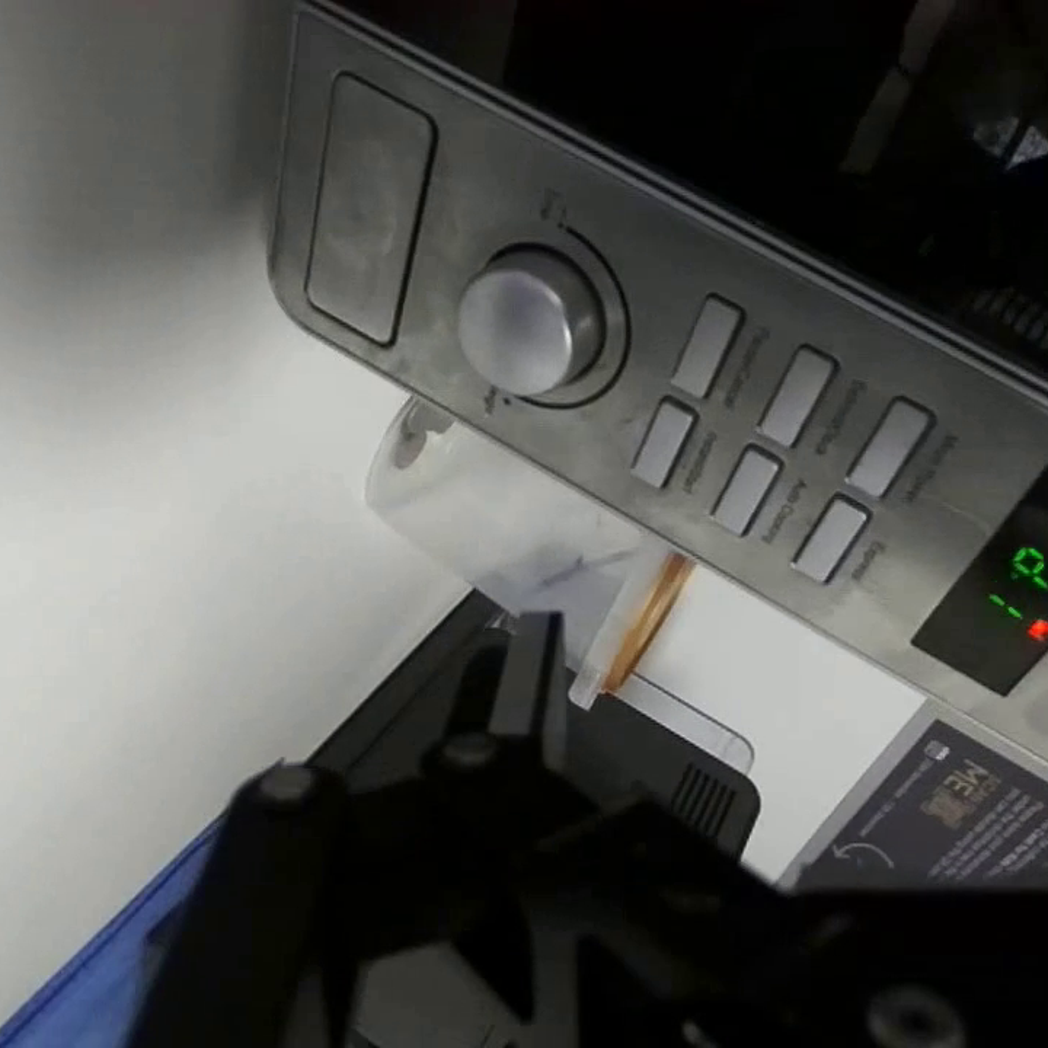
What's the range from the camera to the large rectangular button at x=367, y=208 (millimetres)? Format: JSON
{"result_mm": 244}

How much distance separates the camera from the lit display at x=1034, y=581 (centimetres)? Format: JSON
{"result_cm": 21.9}

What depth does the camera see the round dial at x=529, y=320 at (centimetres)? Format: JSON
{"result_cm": 22.8}

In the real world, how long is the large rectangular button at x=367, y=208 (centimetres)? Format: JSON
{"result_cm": 5.8}

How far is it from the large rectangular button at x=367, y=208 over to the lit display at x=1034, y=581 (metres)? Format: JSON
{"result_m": 0.168}

